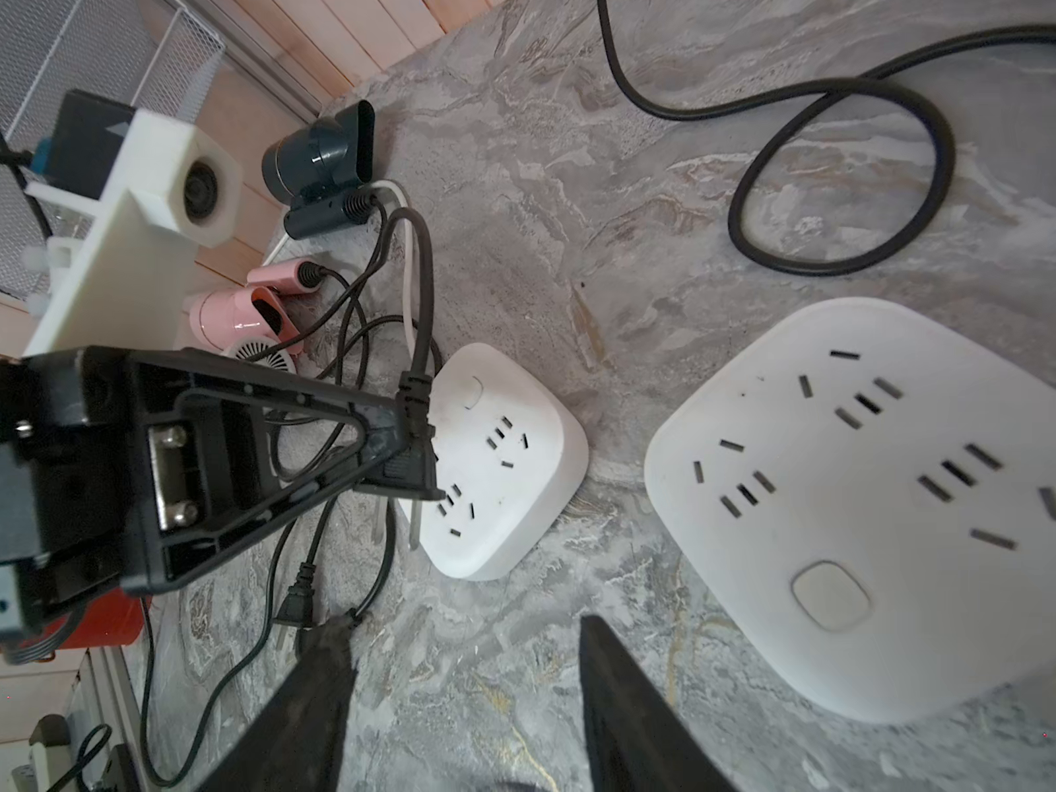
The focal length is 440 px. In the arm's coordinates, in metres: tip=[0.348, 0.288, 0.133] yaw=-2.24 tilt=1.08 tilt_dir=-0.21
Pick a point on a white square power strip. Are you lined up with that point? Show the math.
White square power strip: at (513, 449)
Where the gripper would land if lowered vertically: (660, 632)
Error right in the picture ≈ -0.046 m
Error up in the picture ≈ 0.072 m
Picture right, in the arm's axes = (cos(yaw), sin(yaw)) = (cos(-2.24), sin(-2.24)) = (-0.620, -0.784)
Picture up, in the arm's axes = (-sin(yaw), cos(yaw)) = (0.784, -0.620)
Move = error right * picture right + error up * picture up = -0.046 * (-0.620, -0.784) + 0.072 * (0.784, -0.620) = (0.085, -0.009) m
New position = tip + move = (0.348, 0.288) + (0.085, -0.009) = (0.433, 0.279) m
Distance to move = sqrt(0.085^2 + (-0.009)^2) = 0.085 m
Lined up (within 0.02 m)? 0.085 >= 0.02, so no
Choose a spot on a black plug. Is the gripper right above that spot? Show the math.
Black plug: at (292, 614)
Where the gripper would land if lowered vertically: (660, 632)
Error right in the picture ≈ -0.240 m
Error up in the picture ≈ 0.005 m
Picture right, in the arm's axes = (cos(yaw), sin(yaw)) = (cos(-2.24), sin(-2.24)) = (-0.620, -0.784)
Picture up, in the arm's axes = (-sin(yaw), cos(yaw)) = (0.784, -0.620)
Move = error right * picture right + error up * picture up = -0.240 * (-0.620, -0.784) + 0.005 * (0.784, -0.620) = (0.153, 0.185) m
New position = tip + move = (0.348, 0.288) + (0.153, 0.185) = (0.501, 0.473) m
Distance to move = sqrt(0.153^2 + 0.185^2) = 0.240 m
Lined up (within 0.02 m)? 0.240 >= 0.02, so no
